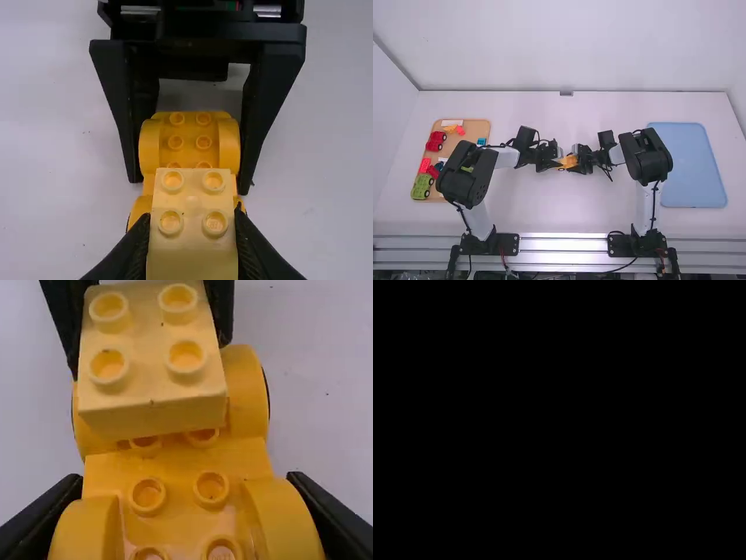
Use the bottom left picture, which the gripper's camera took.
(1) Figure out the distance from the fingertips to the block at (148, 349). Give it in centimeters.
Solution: approx 4.6 cm
